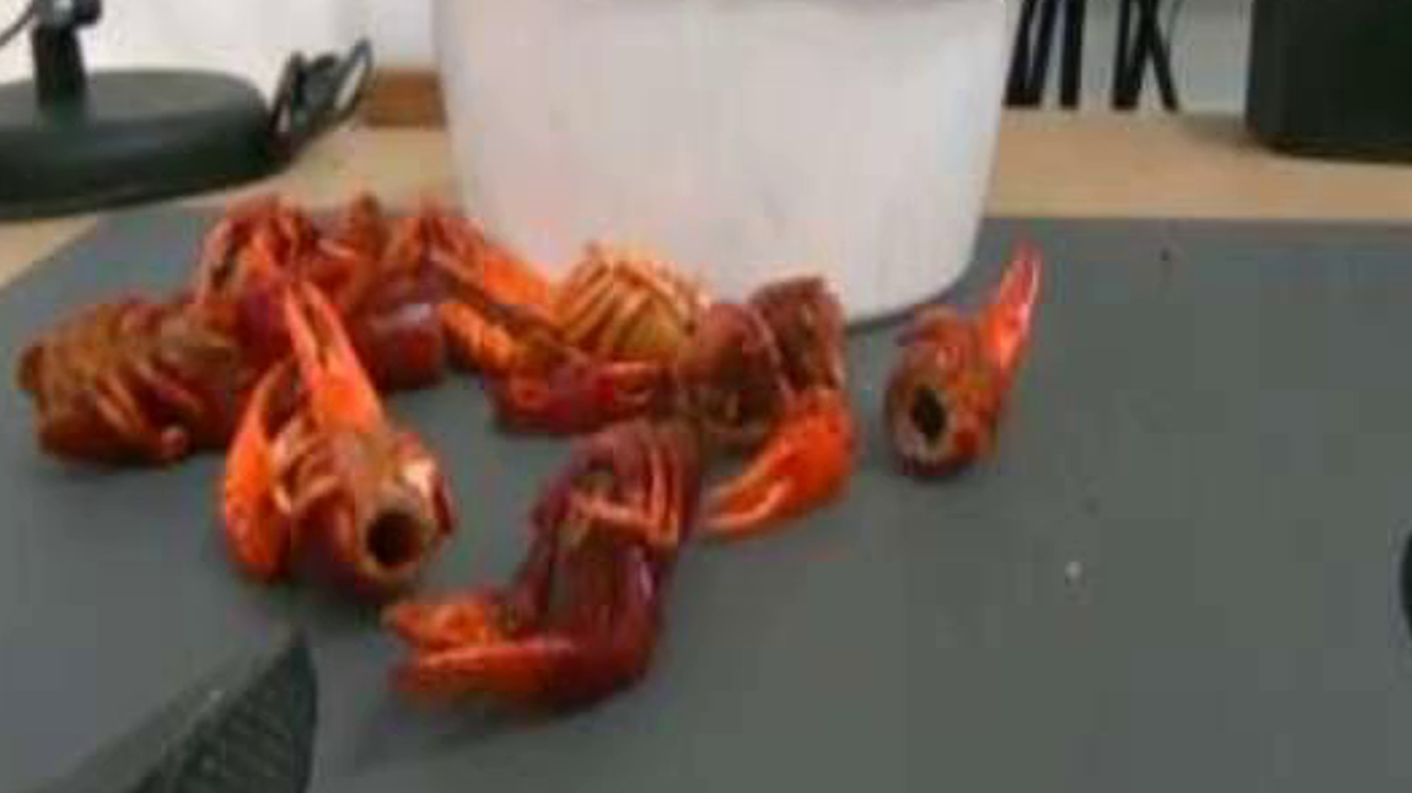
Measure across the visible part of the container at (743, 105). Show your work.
Physical size ~ 17.9 cm
Endpoints: (445, 86), (996, 122)
Size in pixels = sqrt((996 - 445)**2 + (122 - 86)**2) = 552 px
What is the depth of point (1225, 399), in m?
0.386
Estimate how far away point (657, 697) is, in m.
0.253
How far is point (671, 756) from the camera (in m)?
0.239
